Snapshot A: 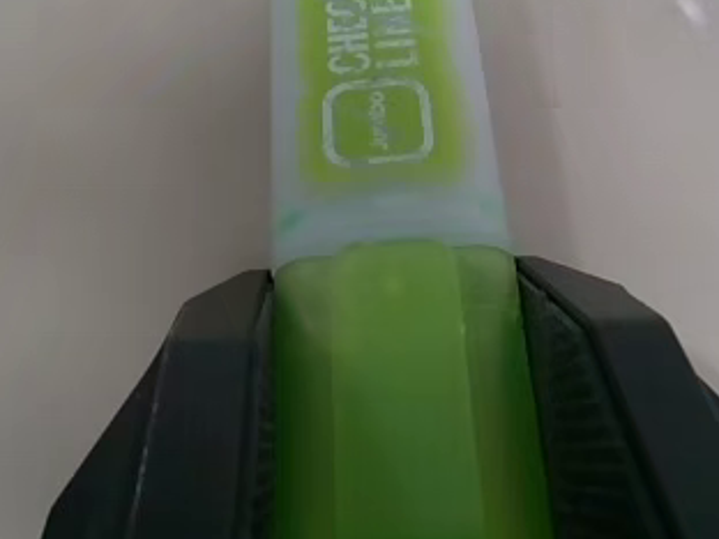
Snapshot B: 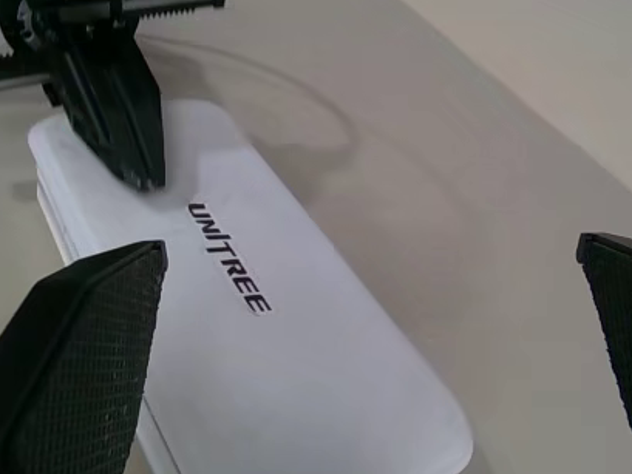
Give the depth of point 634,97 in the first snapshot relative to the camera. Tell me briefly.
Close to 0.125 m.

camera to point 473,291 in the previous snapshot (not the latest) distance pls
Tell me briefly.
Approximately 0.086 m.

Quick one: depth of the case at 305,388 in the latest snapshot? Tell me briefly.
Around 0.191 m.

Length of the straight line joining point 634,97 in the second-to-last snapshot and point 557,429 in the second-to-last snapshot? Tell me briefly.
Just about 0.064 m.

